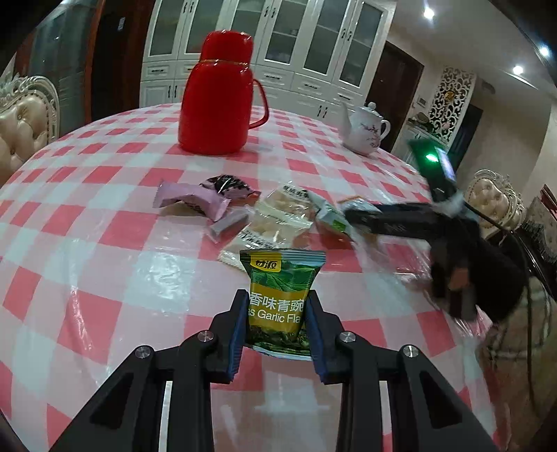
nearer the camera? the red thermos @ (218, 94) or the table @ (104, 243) the table
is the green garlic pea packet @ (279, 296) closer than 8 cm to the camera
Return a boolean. false
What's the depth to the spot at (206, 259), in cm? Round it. 19 cm
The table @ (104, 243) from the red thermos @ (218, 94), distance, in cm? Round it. 28 cm
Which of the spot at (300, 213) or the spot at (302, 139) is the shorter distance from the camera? the spot at (300, 213)
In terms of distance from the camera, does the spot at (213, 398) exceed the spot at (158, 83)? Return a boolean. false
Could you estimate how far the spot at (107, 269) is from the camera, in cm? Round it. 15 cm
